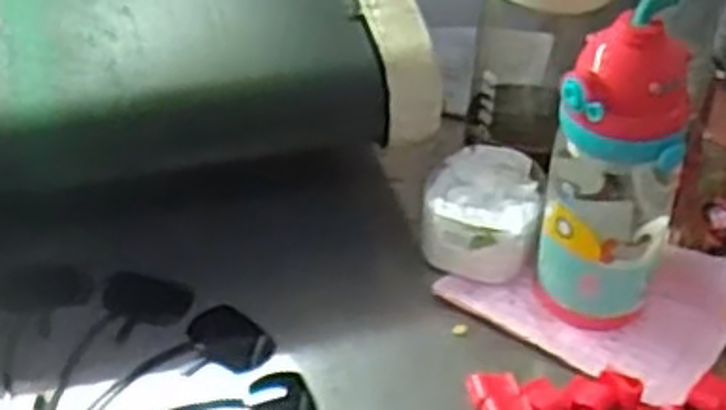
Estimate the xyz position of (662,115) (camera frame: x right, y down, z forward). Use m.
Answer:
(0.166, -0.049, 0.615)

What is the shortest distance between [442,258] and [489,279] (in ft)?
0.11

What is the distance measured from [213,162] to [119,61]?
0.345ft

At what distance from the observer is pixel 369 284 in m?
0.84

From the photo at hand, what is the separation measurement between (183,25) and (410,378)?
0.914ft

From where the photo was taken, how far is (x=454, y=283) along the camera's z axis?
0.73 meters

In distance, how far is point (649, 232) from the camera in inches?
26.40

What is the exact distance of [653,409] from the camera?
651 millimetres

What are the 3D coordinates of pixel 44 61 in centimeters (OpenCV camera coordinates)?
(-20.4, -9.2, 70.2)

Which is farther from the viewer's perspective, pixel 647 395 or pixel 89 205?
pixel 89 205

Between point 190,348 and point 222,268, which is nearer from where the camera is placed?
point 190,348

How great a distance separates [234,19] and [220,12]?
1.1 cm

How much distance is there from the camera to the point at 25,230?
30.26 inches

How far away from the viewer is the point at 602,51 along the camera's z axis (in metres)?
0.62

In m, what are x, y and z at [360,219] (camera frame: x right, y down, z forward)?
(-0.002, 0.011, 0.831)

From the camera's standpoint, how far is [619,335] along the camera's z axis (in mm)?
715

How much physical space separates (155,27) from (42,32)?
73 millimetres

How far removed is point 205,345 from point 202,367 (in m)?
0.02

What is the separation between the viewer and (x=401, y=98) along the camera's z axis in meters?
0.73

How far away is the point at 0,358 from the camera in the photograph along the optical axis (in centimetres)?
69.3
